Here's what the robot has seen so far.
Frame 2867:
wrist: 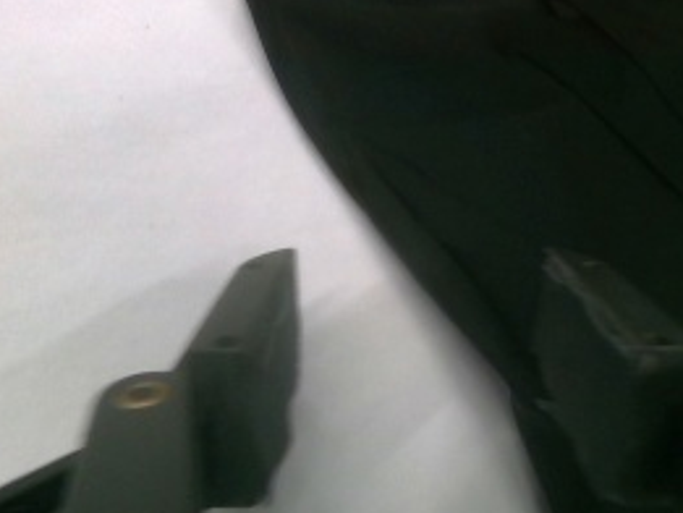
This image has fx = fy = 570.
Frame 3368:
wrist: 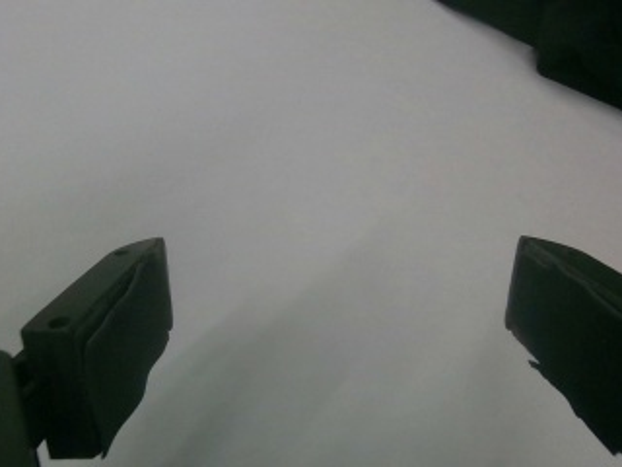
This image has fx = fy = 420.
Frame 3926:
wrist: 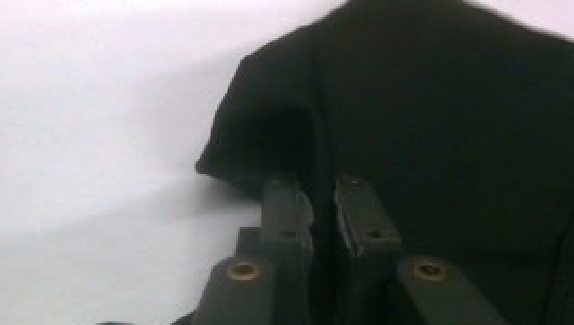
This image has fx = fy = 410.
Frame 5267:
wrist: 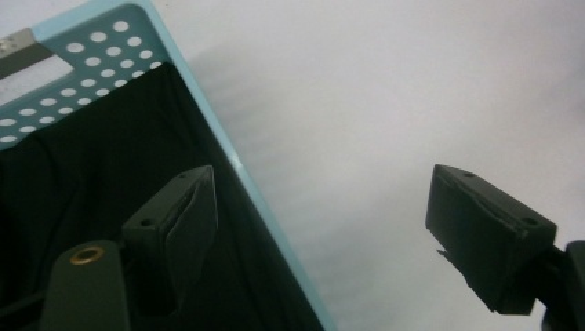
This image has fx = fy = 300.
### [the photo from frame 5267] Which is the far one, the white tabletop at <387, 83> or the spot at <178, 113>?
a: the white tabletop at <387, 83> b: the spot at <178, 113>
a

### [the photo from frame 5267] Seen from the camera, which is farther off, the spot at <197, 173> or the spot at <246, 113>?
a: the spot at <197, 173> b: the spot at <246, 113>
b

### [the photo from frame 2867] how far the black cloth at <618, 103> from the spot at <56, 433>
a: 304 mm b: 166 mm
b

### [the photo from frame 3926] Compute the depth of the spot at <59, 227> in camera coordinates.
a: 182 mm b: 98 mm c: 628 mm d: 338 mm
b

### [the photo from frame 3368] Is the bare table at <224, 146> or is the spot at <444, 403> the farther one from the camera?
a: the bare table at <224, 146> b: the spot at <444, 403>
a

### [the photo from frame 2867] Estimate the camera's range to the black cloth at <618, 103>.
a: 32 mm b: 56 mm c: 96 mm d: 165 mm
d

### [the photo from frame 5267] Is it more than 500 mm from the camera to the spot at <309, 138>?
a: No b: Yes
a

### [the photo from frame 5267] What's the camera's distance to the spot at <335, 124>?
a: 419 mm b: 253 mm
b

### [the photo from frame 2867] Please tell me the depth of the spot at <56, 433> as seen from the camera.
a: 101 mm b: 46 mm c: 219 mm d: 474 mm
a

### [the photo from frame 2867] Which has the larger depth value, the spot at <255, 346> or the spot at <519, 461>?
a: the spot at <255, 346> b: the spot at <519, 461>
b

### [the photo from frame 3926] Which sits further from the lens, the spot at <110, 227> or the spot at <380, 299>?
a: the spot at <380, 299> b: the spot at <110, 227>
b

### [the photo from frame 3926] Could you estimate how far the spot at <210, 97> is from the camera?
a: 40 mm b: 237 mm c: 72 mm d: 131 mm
d

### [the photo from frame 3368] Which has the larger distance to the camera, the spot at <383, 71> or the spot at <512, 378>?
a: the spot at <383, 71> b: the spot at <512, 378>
a

